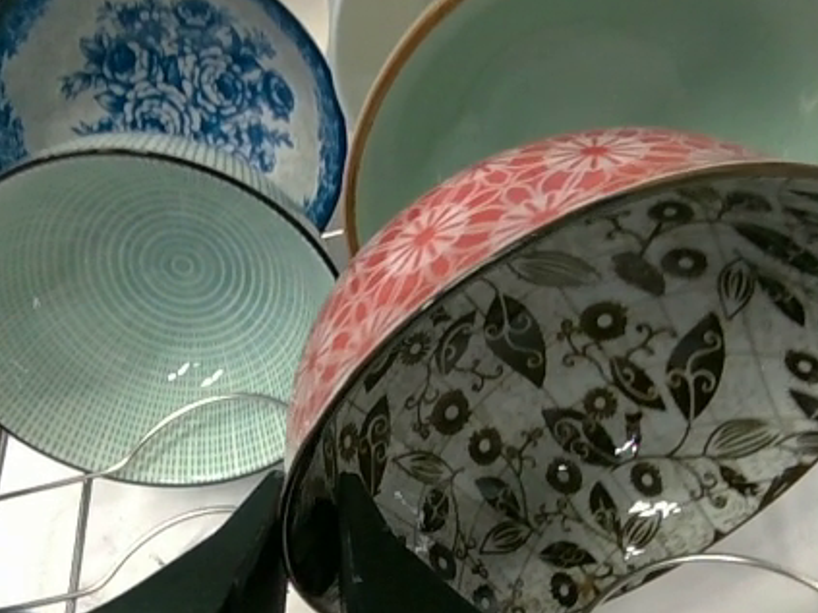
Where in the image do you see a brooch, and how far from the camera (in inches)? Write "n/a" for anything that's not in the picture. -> n/a
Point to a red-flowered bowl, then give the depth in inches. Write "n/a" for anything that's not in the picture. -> (600, 381), 7.0 in
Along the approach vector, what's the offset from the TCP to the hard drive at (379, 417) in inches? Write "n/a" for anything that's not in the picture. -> n/a
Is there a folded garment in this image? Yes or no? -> no
